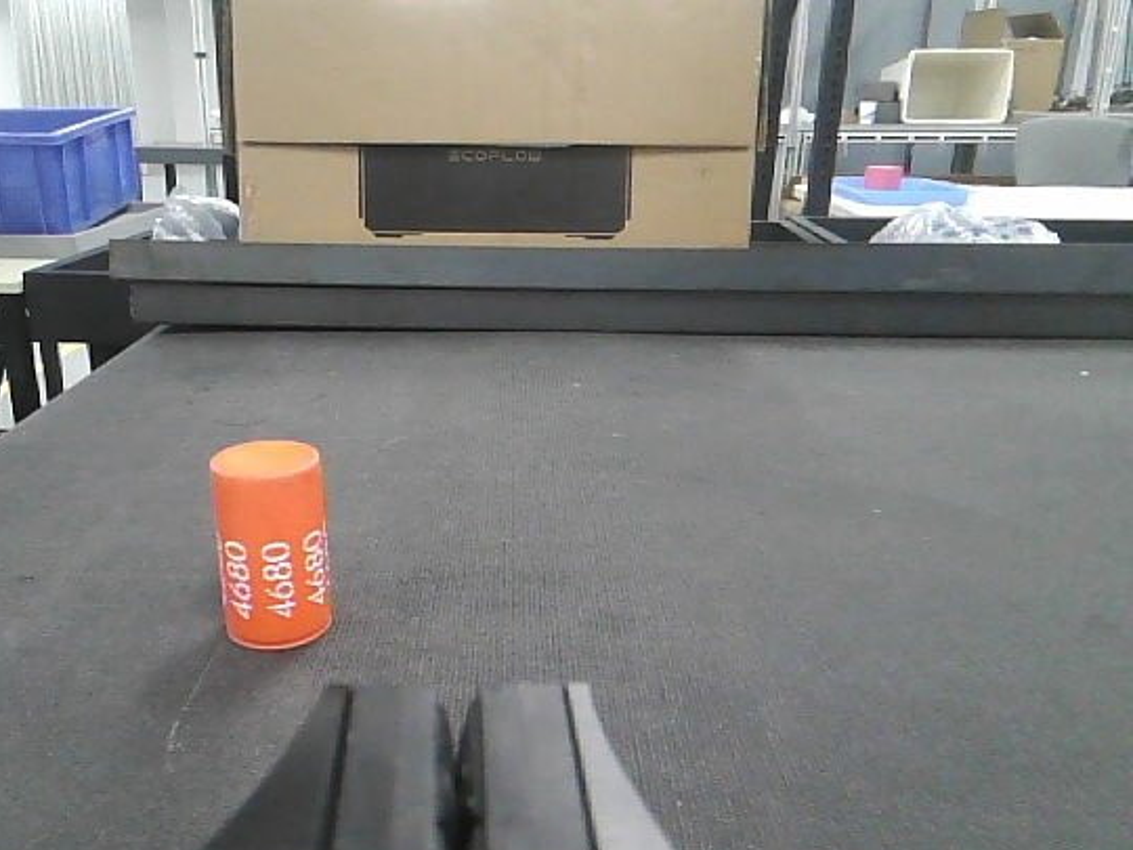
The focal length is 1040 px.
If the hand sits mid-frame, which side of it, left or right, has more room to spare because of the blue bin at (49, 168)?
1) right
2) left
1
With the large cardboard box at (343, 194) in the right hand and the orange cylinder at (267, 483) in the left, each pinched across its width, which hand has the larger gap between its fingers, left arm or right arm?
1) left arm
2) right arm
2
To move the large cardboard box at (343, 194) off the picture by the shortest route, should it be slid left or right?
1) left
2) right
1
Of the two sideways gaps around the blue bin at (49, 168), is the gap to the left border the larger one?
1) no
2) yes
1
